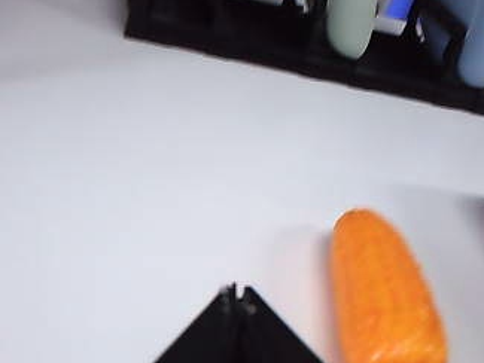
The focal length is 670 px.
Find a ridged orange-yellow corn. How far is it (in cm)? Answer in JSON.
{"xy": [393, 342], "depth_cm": 30.2}
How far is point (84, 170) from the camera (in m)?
0.401
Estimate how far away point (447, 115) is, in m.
0.641
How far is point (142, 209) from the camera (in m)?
0.390
